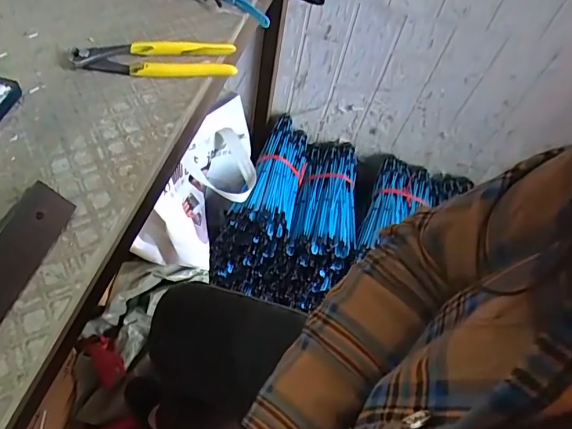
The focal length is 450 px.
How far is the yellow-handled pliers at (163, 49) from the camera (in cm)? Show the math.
Opposite edges: (71, 52), (234, 52)
Actual span across the view ≈ 16.9 cm
Span in the image = 234 - 71 = 163 px
Depth = focal length × actual span / span in the image = 450 × 16.9 / 163 = 46.7 cm
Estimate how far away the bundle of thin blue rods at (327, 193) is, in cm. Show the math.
Opposite edges: (329, 142), (321, 255)
Actual span across the view ≈ 22.5 cm
Span in the image = √((329 - 321)² + (255 - 142)²) = 113 px
Depth = focal length × actual span / span in the image = 450 × 22.5 / 113 = 89.6 cm
